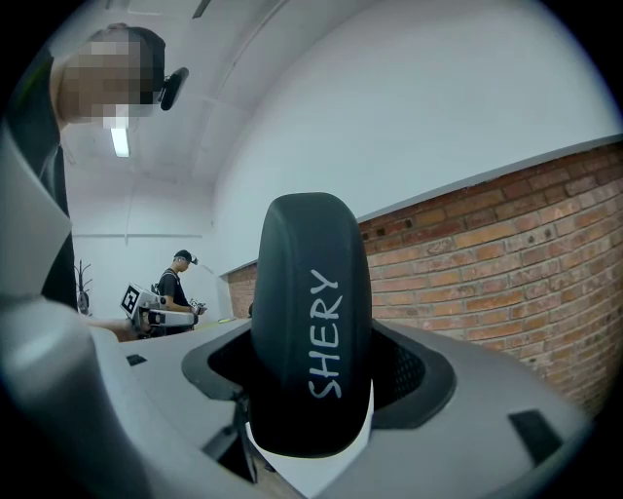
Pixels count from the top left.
Would you say the point at (x=256, y=338) or the point at (x=273, y=169) is farther from the camera? -> point at (x=273, y=169)
Would you say the point at (x=210, y=224) or the black oblong case at (x=312, y=341) is farther from the camera? -> point at (x=210, y=224)
Would you say the point at (x=257, y=217) or the point at (x=269, y=252) is farther from the camera? -> point at (x=257, y=217)
Would you say the point at (x=344, y=357) or the point at (x=429, y=203) is farther from the camera? -> point at (x=429, y=203)
What's the spatial distance between the point at (x=257, y=217) and the black oblong case at (x=312, y=341) (inches)? Digits only. -> 45.7
What's the 3D distance the point at (x=210, y=224) to the point at (x=273, y=169) (inches)? Digits only. -> 81.3
